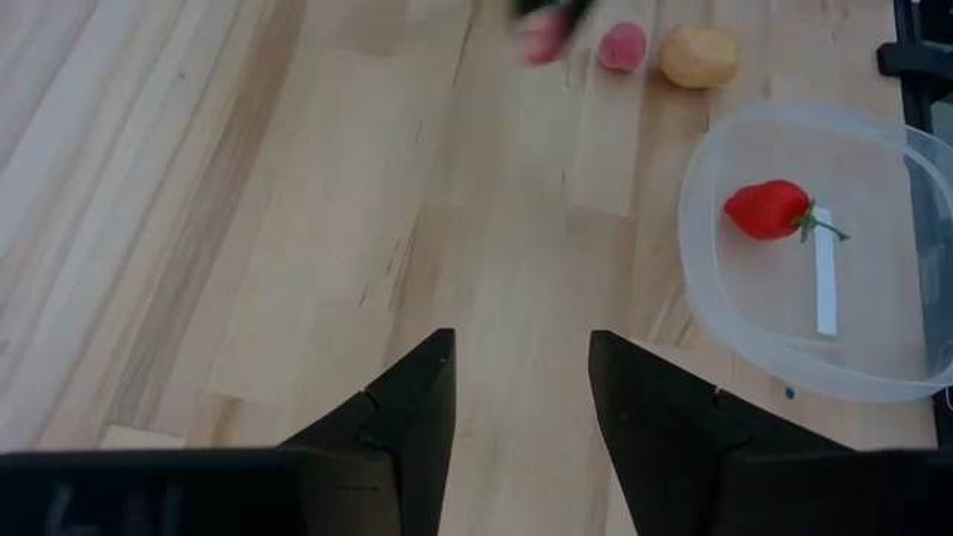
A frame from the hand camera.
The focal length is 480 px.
| camera depth of the red toy strawberry (inches) | 11.4 |
| the red toy strawberry left/right from fingers (inches; count right as positive) | 6.4 |
